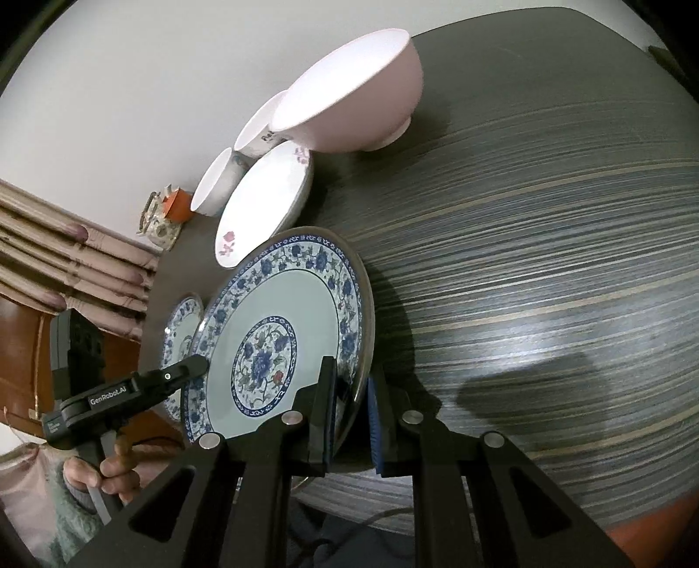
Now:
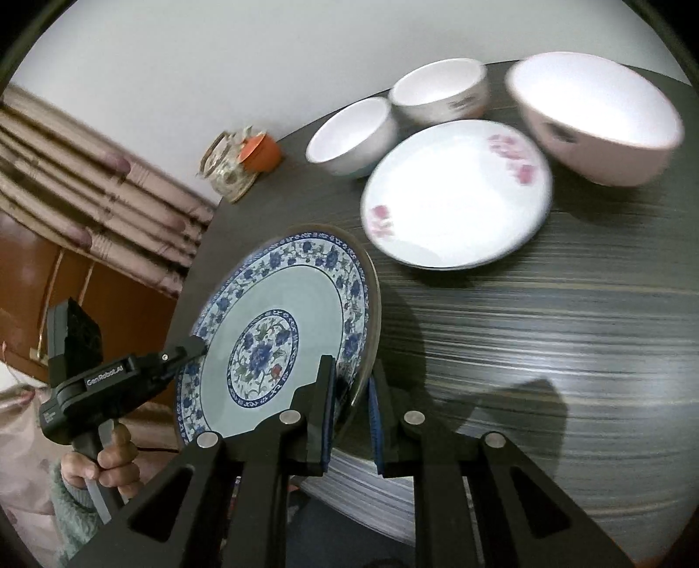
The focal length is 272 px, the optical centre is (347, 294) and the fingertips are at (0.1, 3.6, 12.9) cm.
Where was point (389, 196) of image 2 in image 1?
[233, 222]
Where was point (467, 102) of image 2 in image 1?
[272, 133]
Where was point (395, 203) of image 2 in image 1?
[238, 227]
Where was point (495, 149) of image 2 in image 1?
[299, 159]
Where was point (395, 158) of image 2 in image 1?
[237, 193]
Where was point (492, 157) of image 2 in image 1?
[299, 166]
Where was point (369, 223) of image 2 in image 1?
[221, 247]
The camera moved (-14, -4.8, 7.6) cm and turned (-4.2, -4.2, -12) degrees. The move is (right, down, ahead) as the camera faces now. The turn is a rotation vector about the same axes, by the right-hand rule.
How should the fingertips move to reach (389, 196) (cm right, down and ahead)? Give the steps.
Match in image 1: (233, 222)
Lens distortion: too large to triangulate
Depth by eye ~ 25.0 cm
Right of the camera ~ 4.0 cm
Down from the camera ~ -9.6 cm
Offset = (right, down, depth) - fingertips = (4.0, -9.6, 25.0) - (0.1, 3.6, 12.9) = (3.9, -13.2, 12.1) cm
If I closed now, would that point be between the fingertips? no
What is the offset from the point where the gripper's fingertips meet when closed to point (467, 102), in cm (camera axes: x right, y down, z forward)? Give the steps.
Match in image 1: (272, 133)
Lens distortion: too large to triangulate
Depth by eye ~ 19.4 cm
Right of the camera ~ 11.6 cm
Down from the camera ~ -18.6 cm
Offset = (right, down, depth) - fingertips = (11.6, -18.6, 19.4) - (0.1, 3.6, 12.9) = (11.5, -22.2, 6.5) cm
If I closed now, would that point be between the fingertips? no
